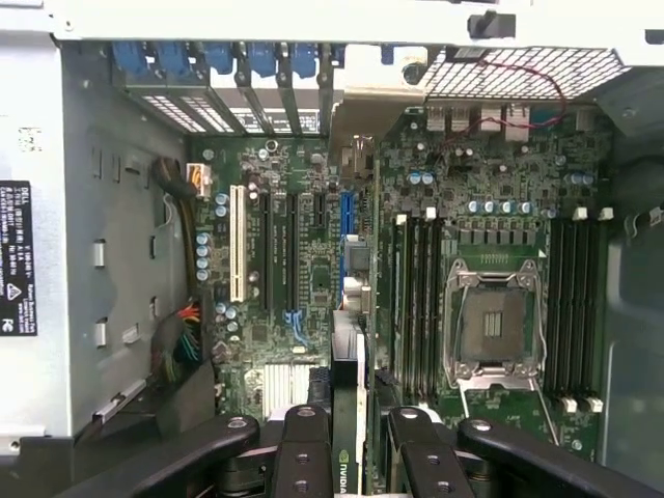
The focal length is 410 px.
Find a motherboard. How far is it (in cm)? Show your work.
Position in the image: (471, 228)
Opposite edges: (197, 273), (601, 284)
Span in pixels = √((601 − 197)² + (284 − 273)²) = 404 px
Real span ≈ 31.5 cm
Depth = focal length × real span / span in pixels = 410 × 31.5 / 404 = 32.0 cm
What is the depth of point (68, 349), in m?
0.171
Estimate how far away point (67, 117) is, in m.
0.168
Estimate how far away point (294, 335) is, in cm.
31.6
